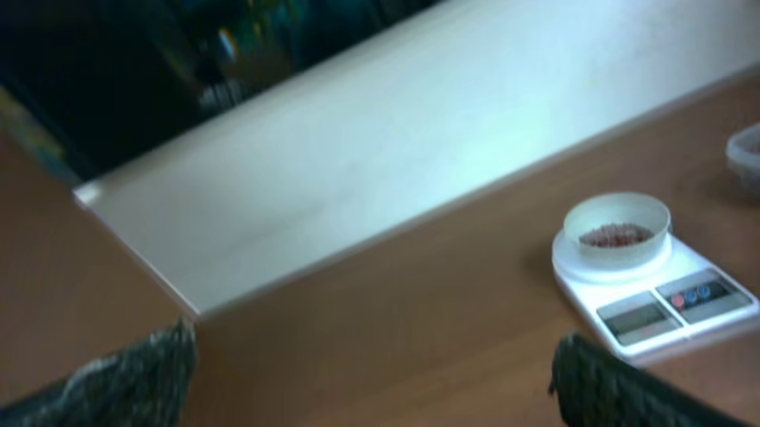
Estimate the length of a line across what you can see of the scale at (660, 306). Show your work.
Real span ≈ 13.2 cm
Edges: (654, 360), (656, 253)
Span in the image = √((656 - 654)² + (360 - 253)²) = 107 px
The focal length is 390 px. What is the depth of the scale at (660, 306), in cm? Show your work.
Depth = focal length × real span / span in the image = 390 × 13.2 / 107 = 48.1 cm
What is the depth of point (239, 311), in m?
0.901
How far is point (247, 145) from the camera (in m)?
0.795
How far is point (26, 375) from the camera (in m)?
0.551
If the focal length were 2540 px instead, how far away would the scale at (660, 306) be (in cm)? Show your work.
Depth = focal length × real span / span in the image = 2540 × 13.2 / 107 = 313.3 cm
